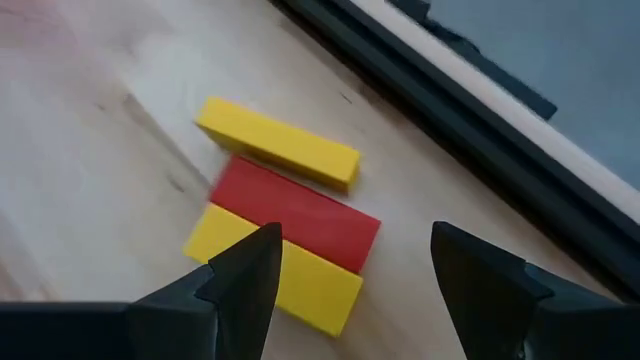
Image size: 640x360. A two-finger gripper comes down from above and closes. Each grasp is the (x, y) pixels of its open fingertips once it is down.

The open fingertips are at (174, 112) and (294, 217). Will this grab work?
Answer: No

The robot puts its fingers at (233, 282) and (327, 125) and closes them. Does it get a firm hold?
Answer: Yes

